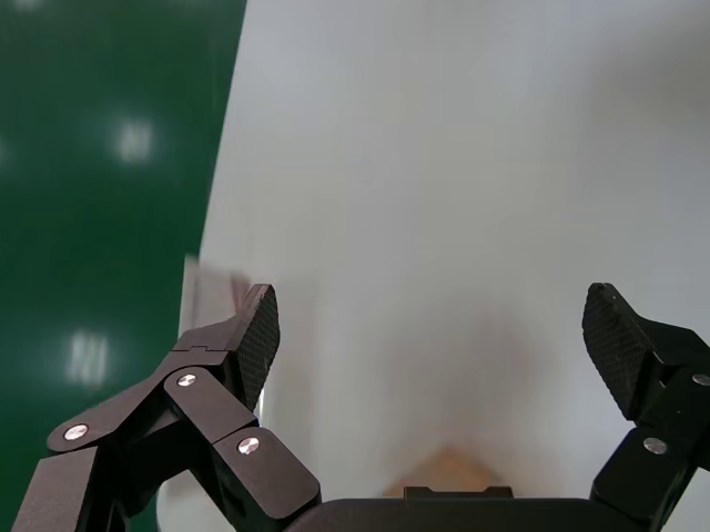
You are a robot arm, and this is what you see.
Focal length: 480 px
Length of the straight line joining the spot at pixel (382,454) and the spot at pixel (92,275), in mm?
353 millimetres
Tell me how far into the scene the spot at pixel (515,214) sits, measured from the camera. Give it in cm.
44.2 centimetres
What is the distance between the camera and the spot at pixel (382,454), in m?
0.432 metres
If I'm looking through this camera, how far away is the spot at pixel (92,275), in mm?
527 millimetres
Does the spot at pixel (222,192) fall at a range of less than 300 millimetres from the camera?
nope
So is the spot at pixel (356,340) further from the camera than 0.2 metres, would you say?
yep
